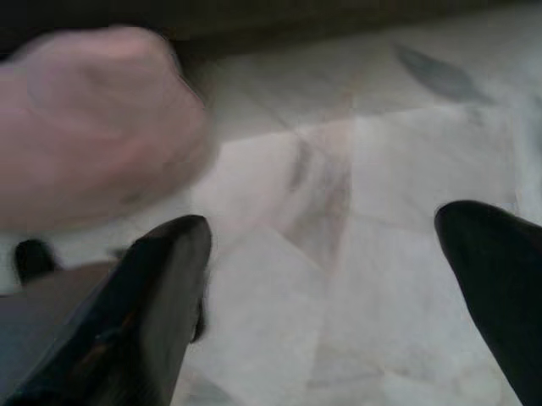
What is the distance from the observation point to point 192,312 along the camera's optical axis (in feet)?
0.306

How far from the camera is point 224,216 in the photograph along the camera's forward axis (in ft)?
2.089

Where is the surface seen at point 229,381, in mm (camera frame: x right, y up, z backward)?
(-79, -361, -655)

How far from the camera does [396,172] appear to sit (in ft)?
2.173

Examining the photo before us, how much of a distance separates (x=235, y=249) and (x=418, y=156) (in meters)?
0.402

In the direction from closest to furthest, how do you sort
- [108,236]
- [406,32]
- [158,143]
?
[158,143] → [108,236] → [406,32]

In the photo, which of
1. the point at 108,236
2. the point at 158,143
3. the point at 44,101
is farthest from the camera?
the point at 108,236

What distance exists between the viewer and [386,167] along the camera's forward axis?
2.168 feet

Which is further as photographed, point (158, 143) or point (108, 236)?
point (108, 236)

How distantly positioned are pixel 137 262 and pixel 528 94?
969mm

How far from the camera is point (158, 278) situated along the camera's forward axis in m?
0.065

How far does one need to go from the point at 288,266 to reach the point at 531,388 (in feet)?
1.937

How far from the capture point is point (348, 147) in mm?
656

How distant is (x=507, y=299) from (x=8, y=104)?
0.384 metres

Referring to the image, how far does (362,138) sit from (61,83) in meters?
0.514

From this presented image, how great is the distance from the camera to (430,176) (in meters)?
0.668

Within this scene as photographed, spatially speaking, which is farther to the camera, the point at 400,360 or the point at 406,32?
the point at 406,32

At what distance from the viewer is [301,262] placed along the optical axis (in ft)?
2.143

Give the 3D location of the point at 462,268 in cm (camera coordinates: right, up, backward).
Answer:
(5.2, -1.9, -9.0)

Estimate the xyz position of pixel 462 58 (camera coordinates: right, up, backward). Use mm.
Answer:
(451, 321, -786)

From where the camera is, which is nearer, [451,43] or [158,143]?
[158,143]

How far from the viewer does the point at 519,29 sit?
0.827 m

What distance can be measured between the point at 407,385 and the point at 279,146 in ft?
1.784
